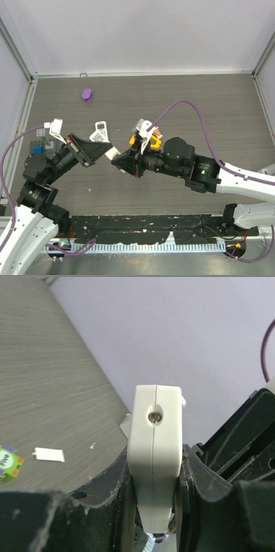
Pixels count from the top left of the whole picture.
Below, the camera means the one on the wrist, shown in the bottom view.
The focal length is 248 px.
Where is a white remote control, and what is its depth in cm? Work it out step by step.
Pixel: (156, 443)
Edges: (127, 458), (181, 461)
Size in the image = sqrt((181 - 127)**2 + (461 - 458)**2) = 54 px
Physical size ~ 2.0 cm
Depth = focal length * physical size / size in the image = 248 * 2.0 / 54 = 9.2 cm
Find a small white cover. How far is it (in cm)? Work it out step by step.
Pixel: (48, 455)
Edges: (32, 453), (63, 456)
Size in the image = sqrt((63 - 32)**2 + (456 - 453)**2) = 31 px
Physical size ~ 6.3 cm
Depth = focal length * physical size / size in the image = 248 * 6.3 / 31 = 50.4 cm
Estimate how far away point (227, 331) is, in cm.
77.1
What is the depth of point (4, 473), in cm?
36.5
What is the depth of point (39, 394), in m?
0.53
